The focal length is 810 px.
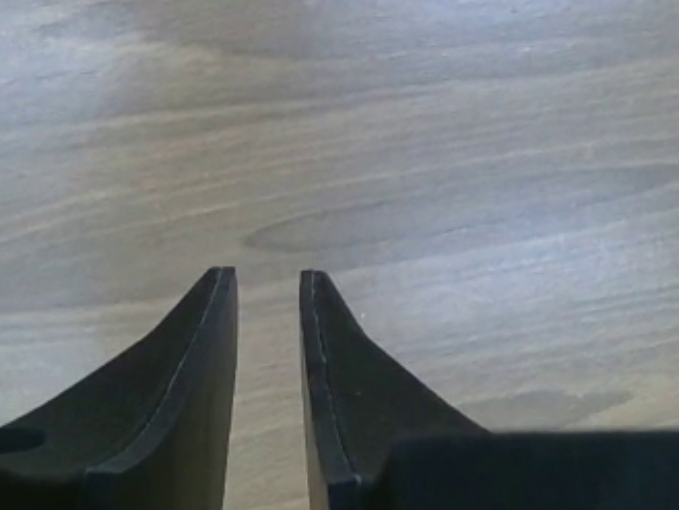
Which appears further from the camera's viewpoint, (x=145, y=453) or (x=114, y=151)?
(x=114, y=151)

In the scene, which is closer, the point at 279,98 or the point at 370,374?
the point at 370,374

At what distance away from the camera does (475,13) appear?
0.251 m

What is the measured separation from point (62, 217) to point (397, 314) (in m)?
0.113

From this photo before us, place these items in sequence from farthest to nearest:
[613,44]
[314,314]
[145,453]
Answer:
[613,44] → [314,314] → [145,453]

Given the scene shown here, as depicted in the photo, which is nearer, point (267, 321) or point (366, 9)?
point (366, 9)

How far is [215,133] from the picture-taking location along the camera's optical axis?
245 mm

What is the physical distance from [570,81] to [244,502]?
179mm

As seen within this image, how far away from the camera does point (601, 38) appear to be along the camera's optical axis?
262 mm

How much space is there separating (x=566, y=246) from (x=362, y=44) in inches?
3.93

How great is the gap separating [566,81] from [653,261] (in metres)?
0.073

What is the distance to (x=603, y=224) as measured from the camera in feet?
0.923

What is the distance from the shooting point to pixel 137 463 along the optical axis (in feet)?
0.210

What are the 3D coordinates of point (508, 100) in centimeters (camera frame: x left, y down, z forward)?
(-5.5, -5.0, 26.1)

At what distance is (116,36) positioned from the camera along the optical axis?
9.07 inches

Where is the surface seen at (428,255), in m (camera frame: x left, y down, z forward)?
(-0.029, 0.000, 0.271)

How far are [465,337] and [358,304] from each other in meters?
0.040

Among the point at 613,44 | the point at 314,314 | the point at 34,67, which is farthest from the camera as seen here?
the point at 613,44

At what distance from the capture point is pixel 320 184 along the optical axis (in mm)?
256

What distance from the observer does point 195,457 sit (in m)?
0.092

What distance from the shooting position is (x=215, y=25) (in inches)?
9.27

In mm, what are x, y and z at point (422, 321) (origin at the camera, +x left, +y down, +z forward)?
(-27, 22, 277)

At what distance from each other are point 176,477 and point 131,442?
10mm
